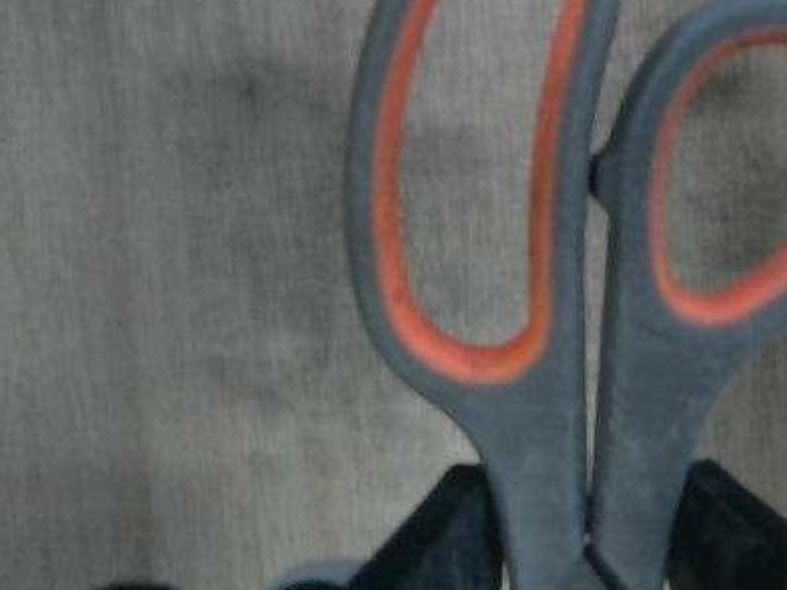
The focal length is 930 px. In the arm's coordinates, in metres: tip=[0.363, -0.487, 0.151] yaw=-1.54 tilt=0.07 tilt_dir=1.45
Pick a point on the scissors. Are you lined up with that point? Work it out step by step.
Scissors: pixel (583, 553)
Where the gripper would land: (579, 499)
Offset right in the picture ≈ 0.001 m
Offset up in the picture ≈ 0.003 m
Picture right, in the arm's axes = (cos(yaw), sin(yaw)) = (cos(-1.54), sin(-1.54)) = (0.031, -1.000)
Picture up, in the arm's axes = (-sin(yaw), cos(yaw)) = (1.000, 0.031)
Move = offset right × picture right + offset up × picture up = 0.001 × (0.031, -1.000) + 0.003 × (1.000, 0.031) = (0.003, -0.001) m
Target = tip + move = (0.363, -0.487) + (0.003, -0.001) = (0.366, -0.488) m
Length of the move = √(0.003² + (-0.001)²) = 0.003 m
Lined up (within 0.02 m)? 0.003 < 0.02, so yes
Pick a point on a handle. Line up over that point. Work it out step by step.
Handle: pixel (513, 393)
Where the gripper would land: (579, 499)
Offset right in the picture ≈ -0.008 m
Offset up in the picture ≈ 0.028 m
Picture right, in the arm's axes = (cos(yaw), sin(yaw)) = (cos(-1.54), sin(-1.54)) = (0.031, -1.000)
Picture up, in the arm's axes = (-sin(yaw), cos(yaw)) = (1.000, 0.031)
Move = offset right × picture right + offset up × picture up = -0.008 × (0.031, -1.000) + 0.028 × (1.000, 0.031) = (0.028, 0.009) m
Target = tip + move = (0.363, -0.487) + (0.028, 0.009) = (0.391, -0.478) m
Length of the move = √(0.028² + 0.009²) = 0.029 m
Lined up already (within 0.02 m)? 0.029 ≥ 0.02, so no
